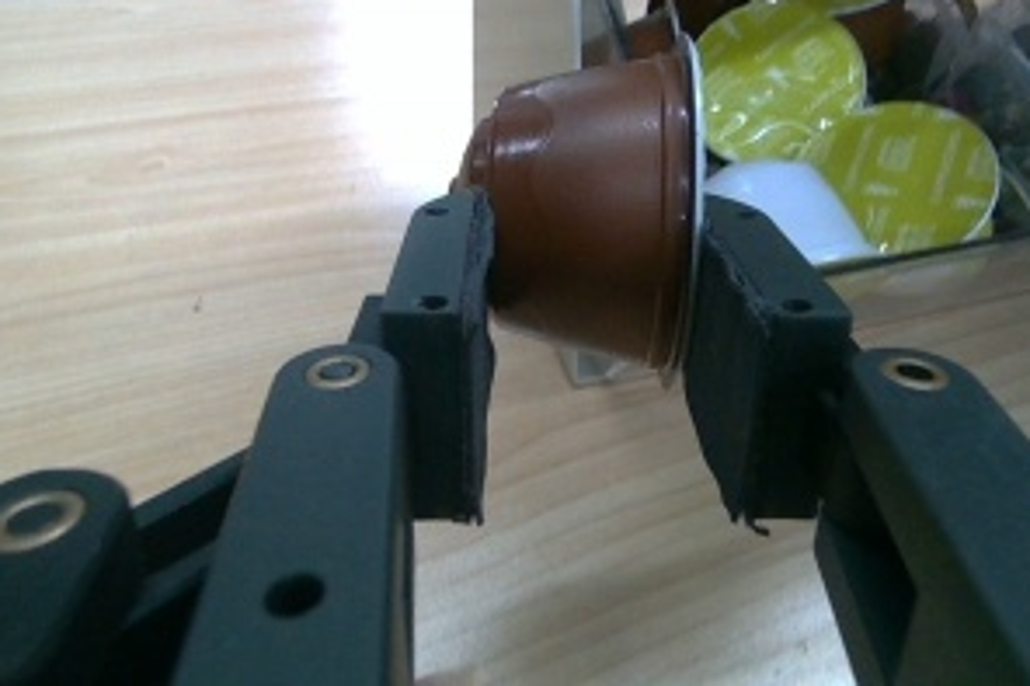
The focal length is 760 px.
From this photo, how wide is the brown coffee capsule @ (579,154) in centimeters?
2.6

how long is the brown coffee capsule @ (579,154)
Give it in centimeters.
3.8

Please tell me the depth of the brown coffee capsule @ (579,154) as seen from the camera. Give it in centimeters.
9.5

